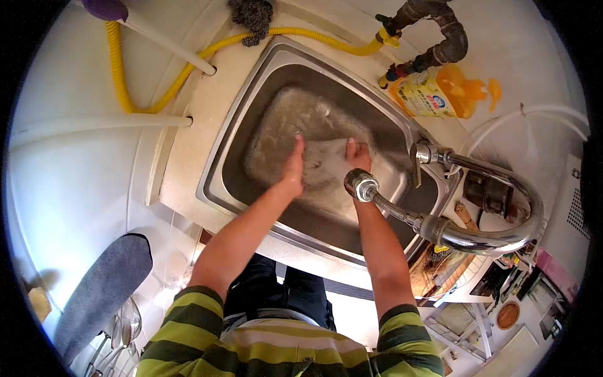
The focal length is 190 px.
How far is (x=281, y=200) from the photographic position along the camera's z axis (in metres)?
0.393

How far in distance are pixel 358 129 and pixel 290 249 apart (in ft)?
1.429

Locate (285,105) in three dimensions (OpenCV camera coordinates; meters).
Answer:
(-0.056, -0.252, 0.572)

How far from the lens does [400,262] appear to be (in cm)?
34.0

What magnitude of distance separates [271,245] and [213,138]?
0.305 meters

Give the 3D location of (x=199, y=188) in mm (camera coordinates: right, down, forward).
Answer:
(-249, 9, 419)

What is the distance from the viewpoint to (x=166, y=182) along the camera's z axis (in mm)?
409

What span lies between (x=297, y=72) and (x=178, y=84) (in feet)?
1.176

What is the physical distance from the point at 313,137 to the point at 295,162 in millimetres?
241

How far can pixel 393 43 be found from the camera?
187mm

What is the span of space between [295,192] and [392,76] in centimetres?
30.2

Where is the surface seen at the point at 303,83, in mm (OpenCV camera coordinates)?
(2, -315, 539)

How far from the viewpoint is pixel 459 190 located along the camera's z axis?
48.8cm

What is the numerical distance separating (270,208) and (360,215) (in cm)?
21.1

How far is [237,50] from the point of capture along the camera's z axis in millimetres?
336

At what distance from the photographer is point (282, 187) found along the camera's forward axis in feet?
1.273

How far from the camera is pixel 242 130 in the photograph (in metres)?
0.552

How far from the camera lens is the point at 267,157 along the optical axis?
2.031 feet
